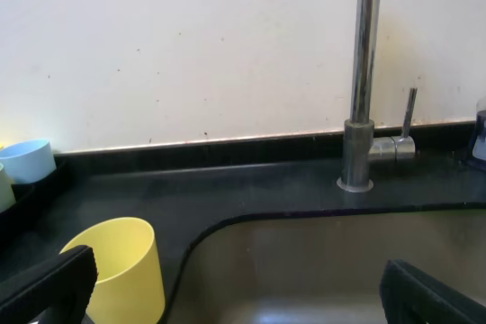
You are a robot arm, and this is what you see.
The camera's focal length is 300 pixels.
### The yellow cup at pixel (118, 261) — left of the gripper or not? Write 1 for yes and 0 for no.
1

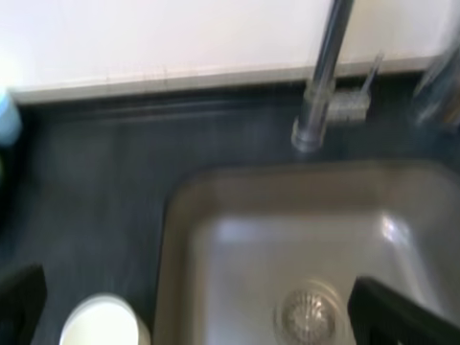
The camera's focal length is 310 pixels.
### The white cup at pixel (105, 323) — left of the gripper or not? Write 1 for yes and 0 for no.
1

